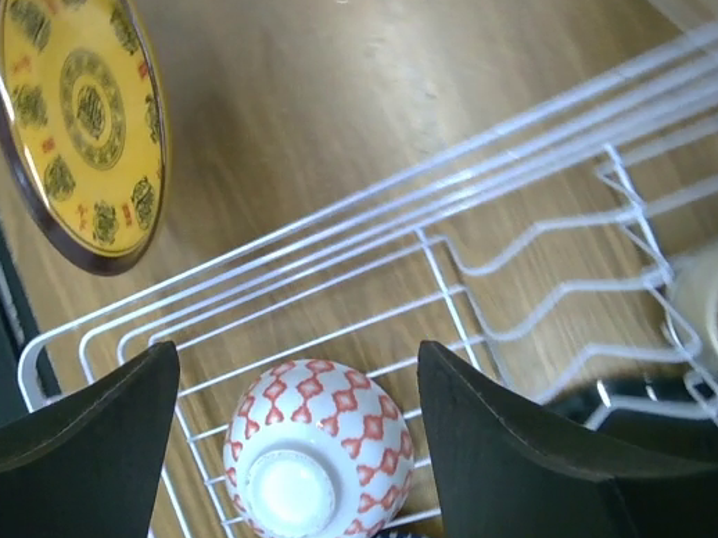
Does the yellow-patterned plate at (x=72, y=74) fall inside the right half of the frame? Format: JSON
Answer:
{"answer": "no"}
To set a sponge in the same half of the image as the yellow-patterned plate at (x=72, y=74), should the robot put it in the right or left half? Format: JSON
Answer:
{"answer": "left"}
